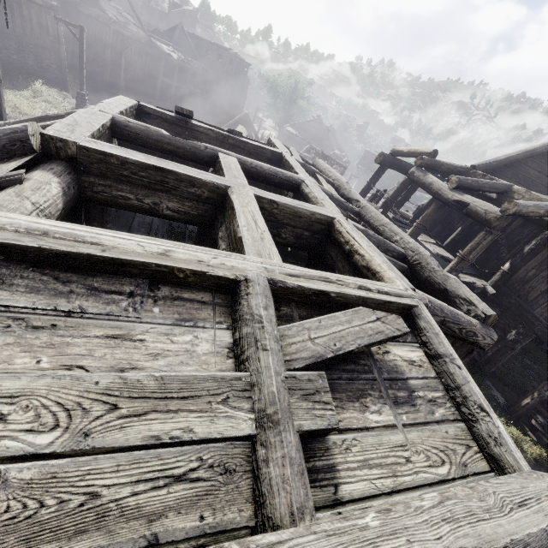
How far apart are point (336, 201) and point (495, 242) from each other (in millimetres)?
6635

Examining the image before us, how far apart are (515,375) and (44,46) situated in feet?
113

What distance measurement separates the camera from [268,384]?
6.30 feet

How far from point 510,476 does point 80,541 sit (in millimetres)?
2900

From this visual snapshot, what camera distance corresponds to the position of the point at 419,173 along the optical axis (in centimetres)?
1083

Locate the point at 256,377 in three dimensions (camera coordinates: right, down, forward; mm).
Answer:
(-125, 735, 1952)

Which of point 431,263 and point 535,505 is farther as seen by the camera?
point 431,263

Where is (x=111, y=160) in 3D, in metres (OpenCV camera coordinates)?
(-2.29, -1.60, 3.86)

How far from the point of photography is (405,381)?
8.95 ft

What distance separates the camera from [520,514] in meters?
1.74

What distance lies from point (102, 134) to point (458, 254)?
9728 mm

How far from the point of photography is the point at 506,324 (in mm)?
8969

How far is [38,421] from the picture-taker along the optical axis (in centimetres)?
144

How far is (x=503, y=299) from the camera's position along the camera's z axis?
9180 millimetres

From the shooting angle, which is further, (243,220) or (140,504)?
(243,220)

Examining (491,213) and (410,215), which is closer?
(491,213)

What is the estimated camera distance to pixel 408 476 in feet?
6.86

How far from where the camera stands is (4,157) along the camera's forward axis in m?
3.48

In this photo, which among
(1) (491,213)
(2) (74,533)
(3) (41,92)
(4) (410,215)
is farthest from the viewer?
(3) (41,92)

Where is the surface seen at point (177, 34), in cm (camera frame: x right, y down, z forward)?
(-1315, -3267, 3741)

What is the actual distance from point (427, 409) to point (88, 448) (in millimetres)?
2718

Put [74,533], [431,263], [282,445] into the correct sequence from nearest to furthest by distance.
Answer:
[74,533] → [282,445] → [431,263]

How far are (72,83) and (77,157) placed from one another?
3213 centimetres
